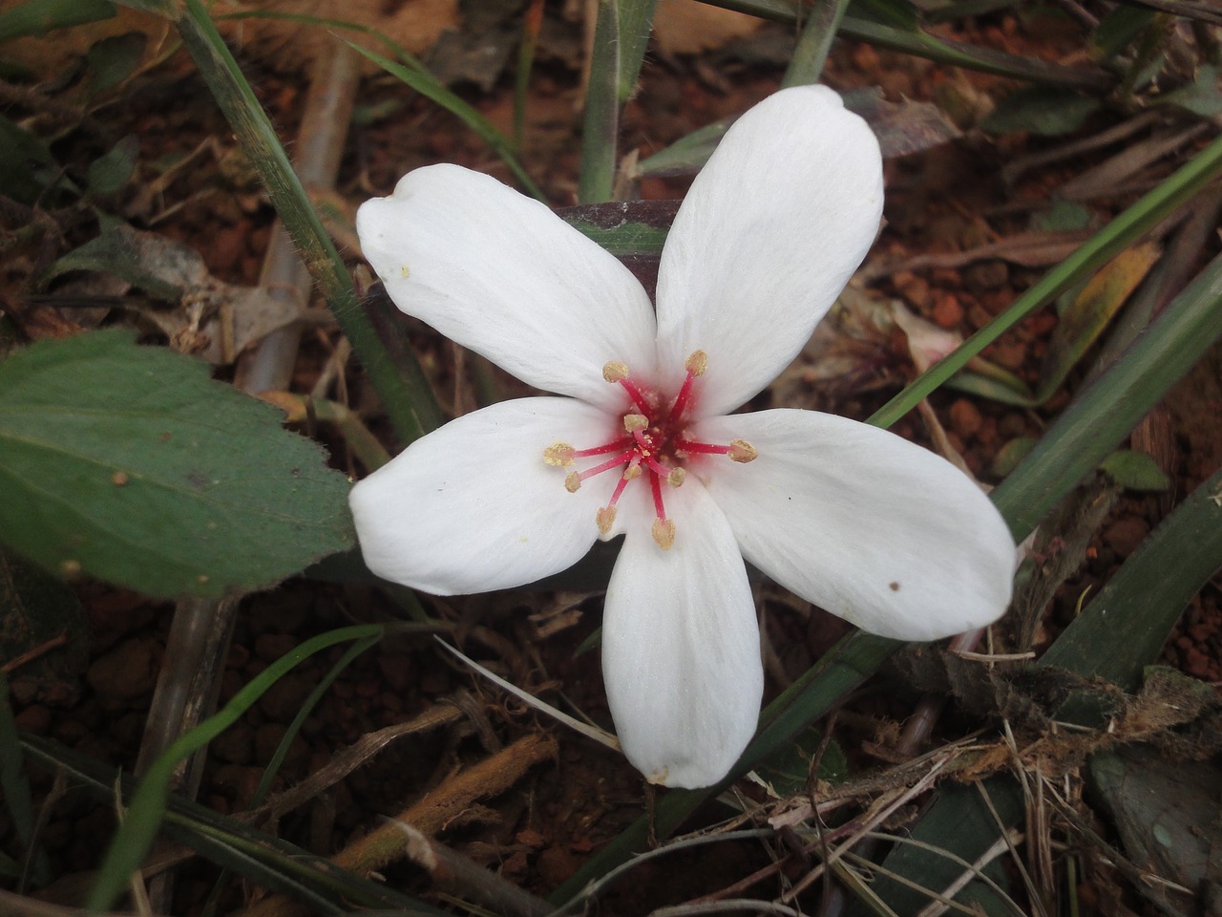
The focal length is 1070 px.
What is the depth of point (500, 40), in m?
0.11
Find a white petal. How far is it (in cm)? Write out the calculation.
Pixel: (768, 240)
Endpoints: (697, 409), (836, 95)
Size in the image = √((836 − 697)² + (409 − 95)²) = 343 px
Physical size ≈ 2.1 cm
Distance = focal length × physical size / size in the image = 1070 × 2.1 / 343 = 6.6 cm
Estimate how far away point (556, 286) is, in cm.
6.9
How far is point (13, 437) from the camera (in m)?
0.06
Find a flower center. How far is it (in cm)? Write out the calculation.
Pixel: (645, 445)
Endpoints: (594, 516), (706, 367)
Size in the image = √((706 − 594)² + (516 − 367)²) = 186 px
Physical size ≈ 1.3 cm
Distance = focal length × physical size / size in the image = 1070 × 1.3 / 186 = 7.5 cm
